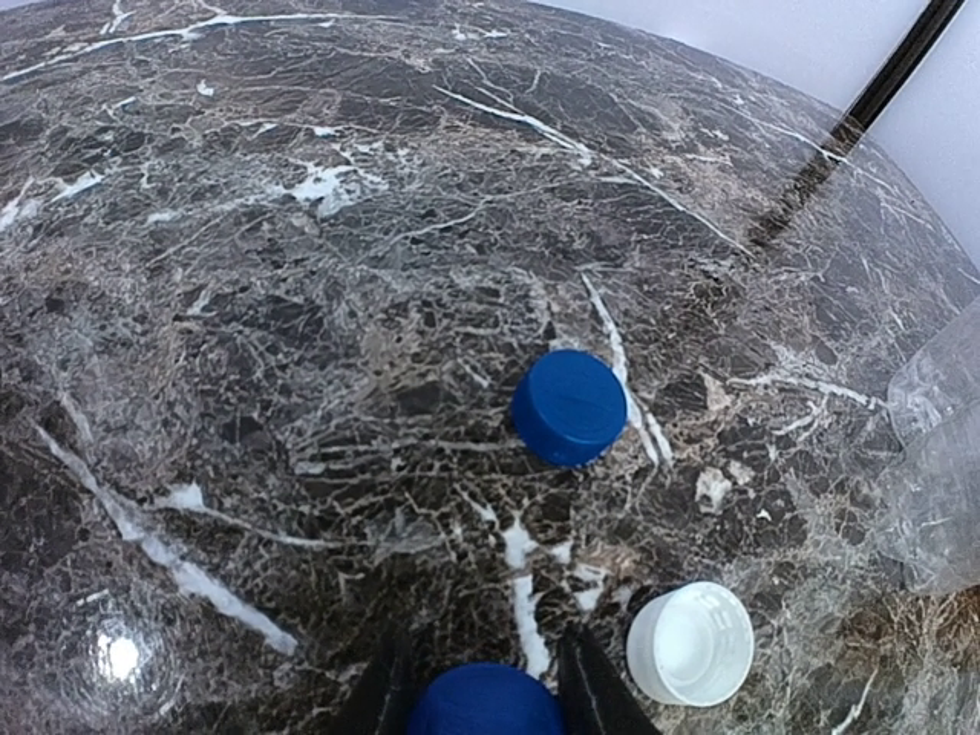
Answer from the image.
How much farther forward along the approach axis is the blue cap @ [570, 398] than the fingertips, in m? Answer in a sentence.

The approach depth from the fingertips to the blue cap @ [570, 398] is about 0.058 m.

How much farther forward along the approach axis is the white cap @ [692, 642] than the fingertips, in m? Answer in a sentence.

The approach depth from the fingertips to the white cap @ [692, 642] is about 0.010 m.

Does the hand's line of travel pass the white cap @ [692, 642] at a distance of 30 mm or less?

No

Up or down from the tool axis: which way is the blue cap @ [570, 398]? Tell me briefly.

Go up.

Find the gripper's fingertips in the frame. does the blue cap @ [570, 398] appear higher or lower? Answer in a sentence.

In the frame, the blue cap @ [570, 398] appears higher than the gripper's fingertips.

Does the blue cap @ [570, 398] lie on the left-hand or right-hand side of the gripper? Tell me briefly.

The blue cap @ [570, 398] lies to the gripper's right.

